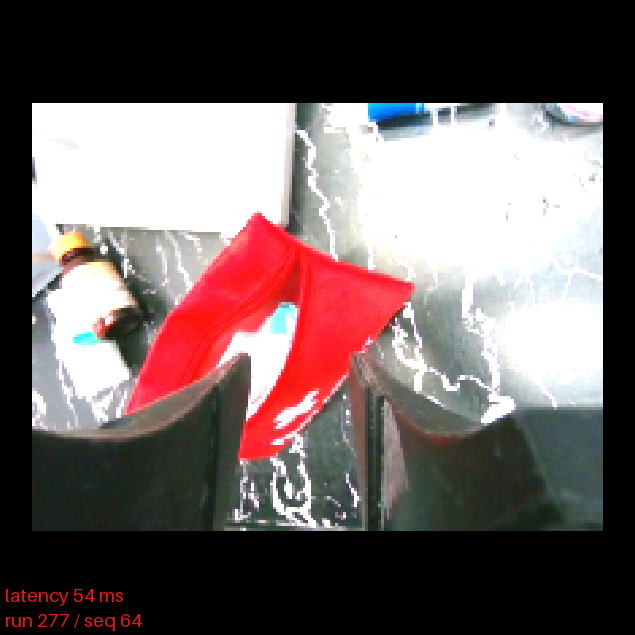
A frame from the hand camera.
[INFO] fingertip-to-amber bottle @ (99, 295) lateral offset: 0.18 meters left
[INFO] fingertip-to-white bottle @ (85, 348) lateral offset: 0.20 meters left
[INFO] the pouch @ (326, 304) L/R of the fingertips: right
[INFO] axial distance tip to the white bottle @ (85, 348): 0.10 meters
